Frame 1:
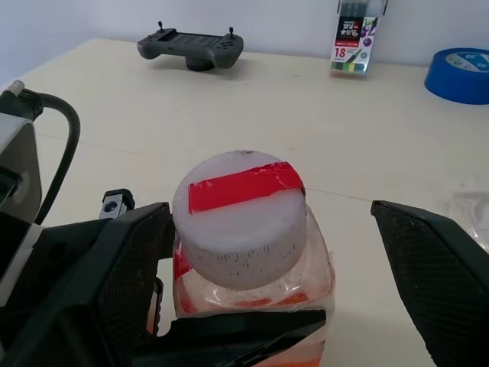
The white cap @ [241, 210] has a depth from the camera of 3.4 in.
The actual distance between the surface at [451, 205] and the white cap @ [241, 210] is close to 12.4 in.
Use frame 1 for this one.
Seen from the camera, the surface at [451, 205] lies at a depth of 12.3 in.
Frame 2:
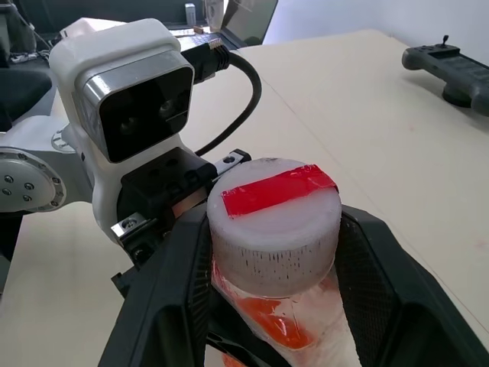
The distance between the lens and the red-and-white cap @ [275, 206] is 3.3 in.
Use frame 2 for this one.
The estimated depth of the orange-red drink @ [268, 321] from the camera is 4.1 in.
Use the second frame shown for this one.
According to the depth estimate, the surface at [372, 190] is 14.3 in from the camera.
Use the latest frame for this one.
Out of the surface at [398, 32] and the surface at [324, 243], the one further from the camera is the surface at [398, 32].
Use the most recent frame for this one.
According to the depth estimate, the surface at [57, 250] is 11.5 in from the camera.
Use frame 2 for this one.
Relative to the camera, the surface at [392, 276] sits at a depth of 2.5 in.
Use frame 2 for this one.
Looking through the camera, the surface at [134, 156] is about 5.5 in away.
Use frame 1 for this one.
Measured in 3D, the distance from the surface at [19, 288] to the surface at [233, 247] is 3.0 in.
